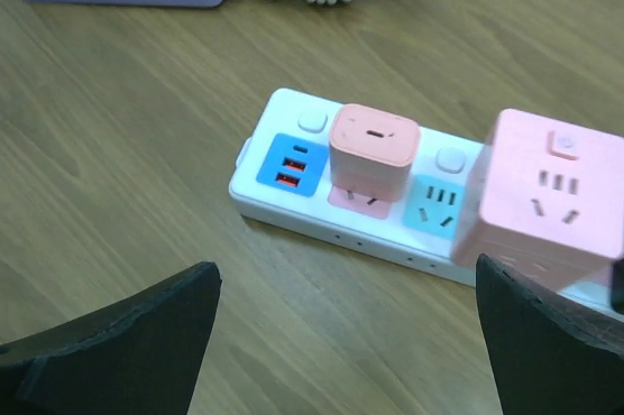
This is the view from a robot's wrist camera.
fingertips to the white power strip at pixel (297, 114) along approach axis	13 centimetres.
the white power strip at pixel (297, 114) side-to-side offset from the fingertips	Left 3 centimetres.
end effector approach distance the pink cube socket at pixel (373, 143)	8 centimetres.
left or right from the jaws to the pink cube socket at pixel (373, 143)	Right.
